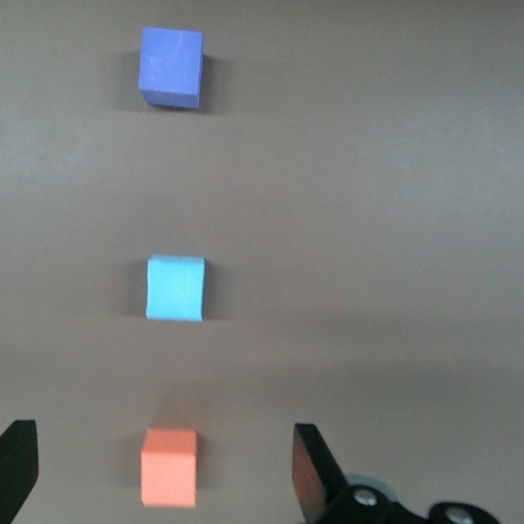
(1) Looking at the picture, what's the actual width of the blue block @ (x=171, y=53)? Answer in millimetres. No need to be exact.
Solution: 61 millimeters
(2) Which one is deeper in the image, the orange block @ (x=169, y=449) or the blue block @ (x=171, y=53)?
Solution: the orange block
(3) Planning a pinch grasp: is the orange block @ (x=169, y=449) narrower than the 100 millimeters finger gap? (Y/N)
Solution: Y
(4) how far apart the orange block @ (x=169, y=449) and the blue block @ (x=171, y=53)
Answer in millimetres. No need to be exact.
Solution: 430 millimeters
